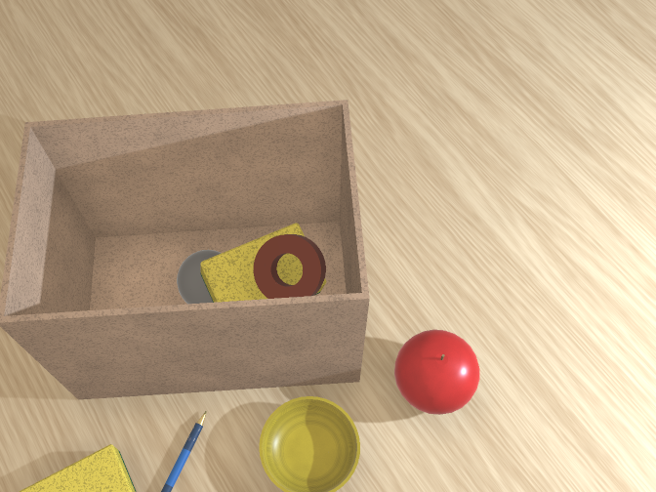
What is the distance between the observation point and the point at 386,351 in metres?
0.805

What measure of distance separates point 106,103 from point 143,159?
0.270 m

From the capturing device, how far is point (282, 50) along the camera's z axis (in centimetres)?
100.3

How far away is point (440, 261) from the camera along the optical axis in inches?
33.67

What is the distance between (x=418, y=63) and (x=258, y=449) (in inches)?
21.30

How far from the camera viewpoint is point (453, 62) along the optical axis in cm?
99.1

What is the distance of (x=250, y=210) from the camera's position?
838mm

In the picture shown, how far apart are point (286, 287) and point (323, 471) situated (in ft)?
0.626

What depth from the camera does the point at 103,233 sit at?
860 mm

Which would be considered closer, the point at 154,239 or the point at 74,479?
the point at 74,479

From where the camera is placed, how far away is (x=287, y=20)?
40.47 inches

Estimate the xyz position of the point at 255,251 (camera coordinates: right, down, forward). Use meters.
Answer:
(-0.073, 0.005, 0.746)

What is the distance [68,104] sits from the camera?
96.2cm

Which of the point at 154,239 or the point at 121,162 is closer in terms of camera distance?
the point at 121,162

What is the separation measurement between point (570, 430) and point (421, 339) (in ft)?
0.598

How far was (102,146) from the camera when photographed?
711 mm

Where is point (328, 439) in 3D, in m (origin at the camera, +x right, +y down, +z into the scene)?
(0.000, 0.197, 0.757)

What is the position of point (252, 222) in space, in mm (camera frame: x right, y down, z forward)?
(-88, -28, 862)

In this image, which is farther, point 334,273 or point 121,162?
point 334,273

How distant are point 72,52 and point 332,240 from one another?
0.462 metres

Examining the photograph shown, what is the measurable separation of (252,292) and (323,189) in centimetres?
15.0
